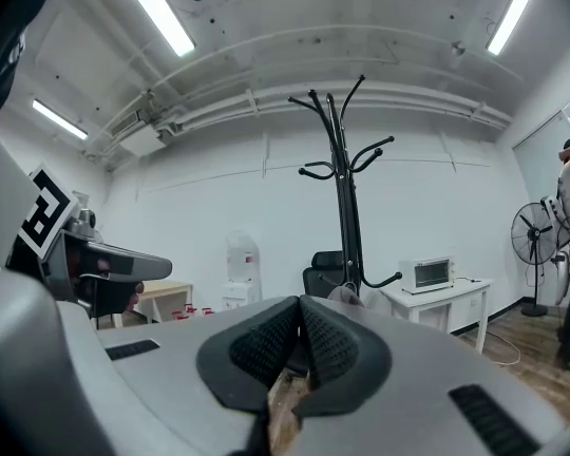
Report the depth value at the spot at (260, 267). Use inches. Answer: 71.0in or so.
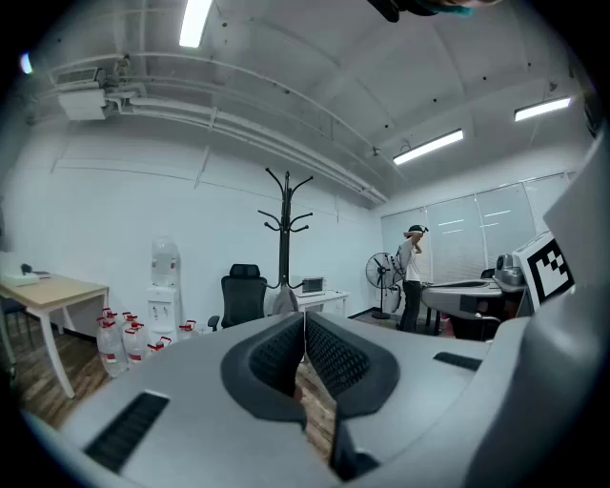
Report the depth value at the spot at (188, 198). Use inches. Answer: 60.4in or so.
